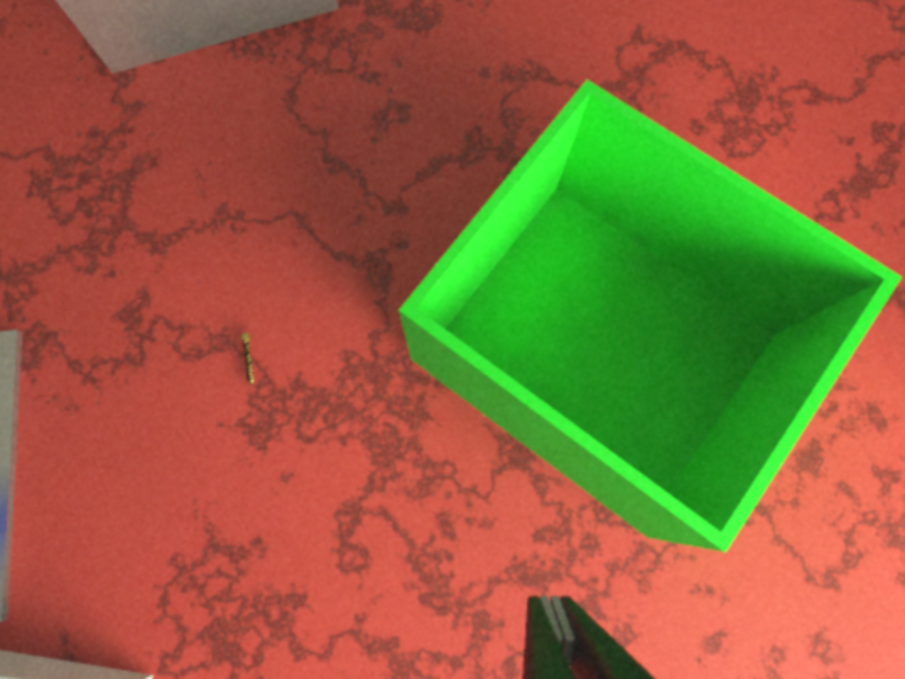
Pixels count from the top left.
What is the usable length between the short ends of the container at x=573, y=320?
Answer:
120 millimeters.
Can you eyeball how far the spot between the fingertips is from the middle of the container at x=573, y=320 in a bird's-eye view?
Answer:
104 millimeters.
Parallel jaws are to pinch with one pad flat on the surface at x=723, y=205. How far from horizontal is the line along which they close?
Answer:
0 degrees.
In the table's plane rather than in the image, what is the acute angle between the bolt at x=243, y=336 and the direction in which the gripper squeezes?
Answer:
79 degrees.
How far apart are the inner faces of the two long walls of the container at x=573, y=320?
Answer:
104 millimeters.
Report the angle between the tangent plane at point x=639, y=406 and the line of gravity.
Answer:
90 degrees.
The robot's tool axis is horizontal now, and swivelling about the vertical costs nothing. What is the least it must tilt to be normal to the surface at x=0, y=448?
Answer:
90 degrees.
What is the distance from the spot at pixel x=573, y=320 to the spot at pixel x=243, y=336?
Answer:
151 millimeters.
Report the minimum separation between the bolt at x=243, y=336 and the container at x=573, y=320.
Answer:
72 millimeters.
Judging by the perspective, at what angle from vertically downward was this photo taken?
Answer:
15 degrees.
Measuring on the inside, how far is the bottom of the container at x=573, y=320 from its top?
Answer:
72 millimeters.
